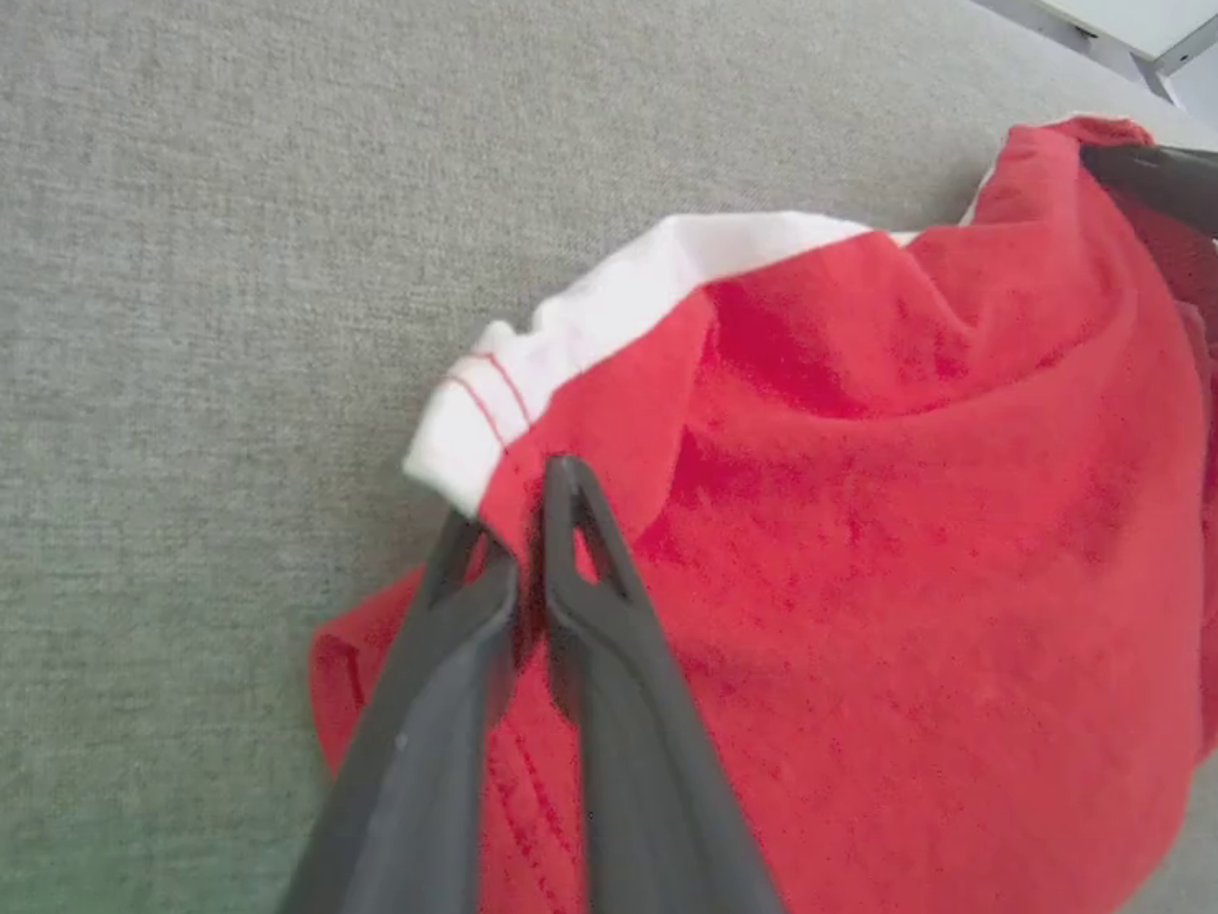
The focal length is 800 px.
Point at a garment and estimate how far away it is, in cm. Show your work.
Pixel: (1033, 531)
Opposite edges: (695, 217), (1186, 790)
Apparent size = √((1186 - 695)² + (790 - 217)²) = 755 px
True size ≈ 14.5 cm
Distance from the camera = focal length × true size / apparent size = 800 × 14.5 / 755 = 15.4 cm
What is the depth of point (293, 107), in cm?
14.3
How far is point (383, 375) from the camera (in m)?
0.13
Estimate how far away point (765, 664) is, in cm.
13.0
